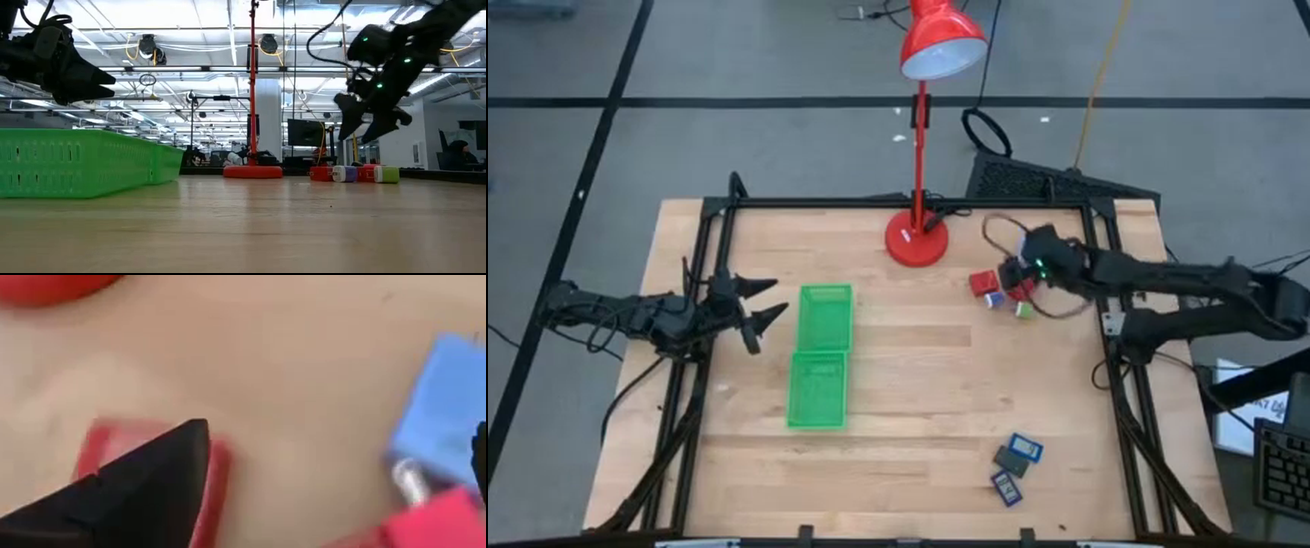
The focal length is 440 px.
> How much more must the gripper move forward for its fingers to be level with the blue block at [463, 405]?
54 millimetres
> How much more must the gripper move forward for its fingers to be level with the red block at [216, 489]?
56 millimetres
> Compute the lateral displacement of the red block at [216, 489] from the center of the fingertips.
44 millimetres to the left
